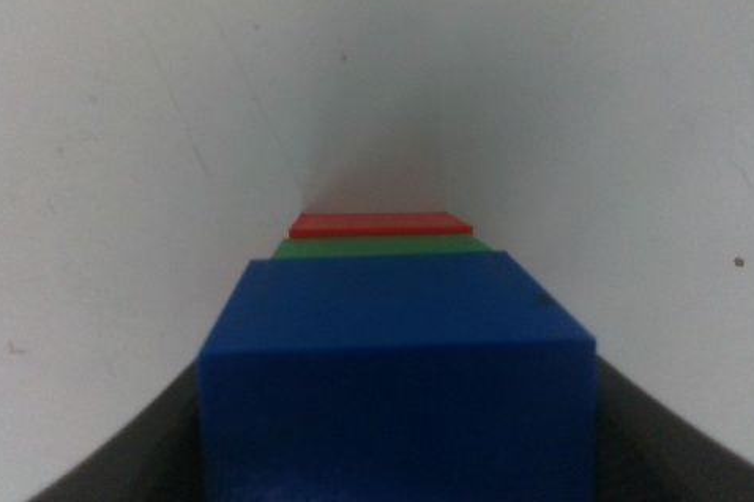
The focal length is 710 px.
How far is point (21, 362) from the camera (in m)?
0.244
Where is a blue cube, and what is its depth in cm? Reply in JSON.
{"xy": [398, 368], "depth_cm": 9.6}
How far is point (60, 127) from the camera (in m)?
0.237
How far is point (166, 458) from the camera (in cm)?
8.4
